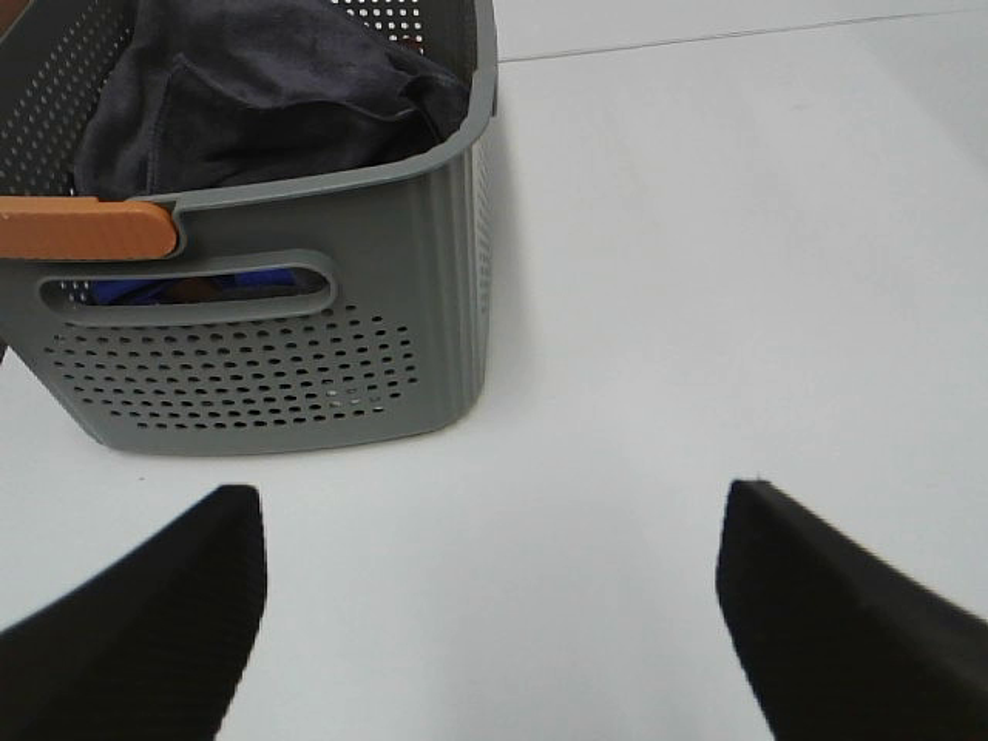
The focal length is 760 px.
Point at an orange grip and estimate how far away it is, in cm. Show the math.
Position in the image: (85, 230)
Edge pixels: (89, 198), (89, 261)
Span in the image = 261 - 198 = 63 px
True span ≈ 2.5 cm
Distance = focal length * true span / span in the image = 760 * 2.5 / 63 = 30.2 cm
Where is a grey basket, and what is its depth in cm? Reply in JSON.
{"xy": [264, 372], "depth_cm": 36.3}
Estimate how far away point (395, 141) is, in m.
0.477
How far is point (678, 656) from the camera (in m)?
0.346
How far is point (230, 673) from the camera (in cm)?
10.6
